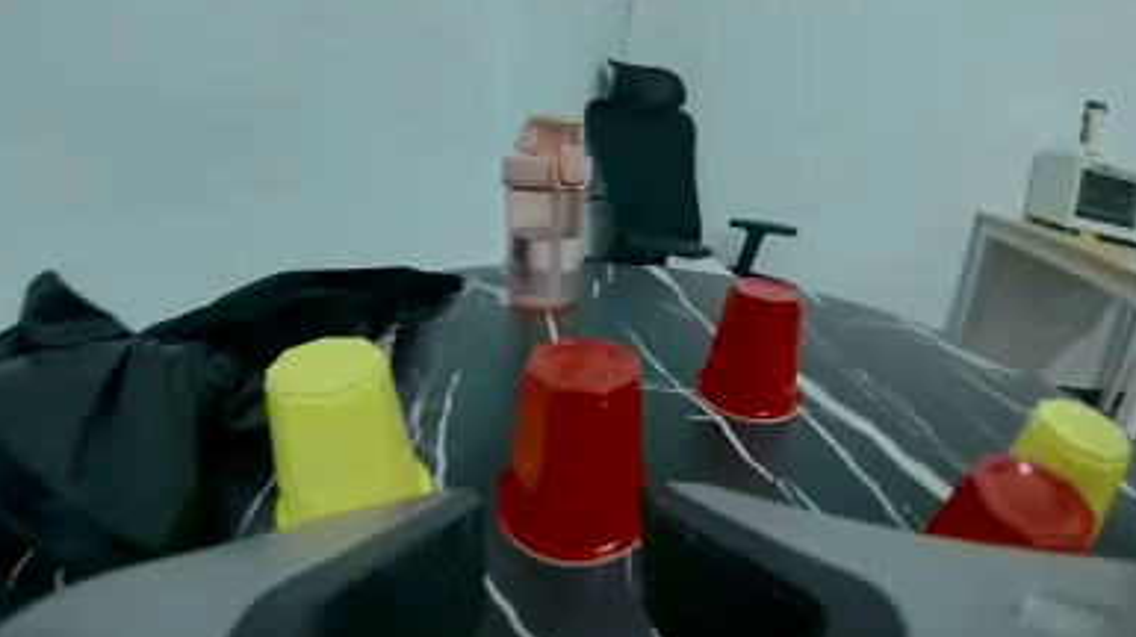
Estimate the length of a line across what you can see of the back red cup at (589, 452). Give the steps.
Real span: about 5.3 cm
Opposite edges: (511, 452), (641, 452)
Span in pixels = 641 - 511 = 130 px
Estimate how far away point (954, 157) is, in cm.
126.1
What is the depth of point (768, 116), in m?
1.479
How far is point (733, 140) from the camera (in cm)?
154.6
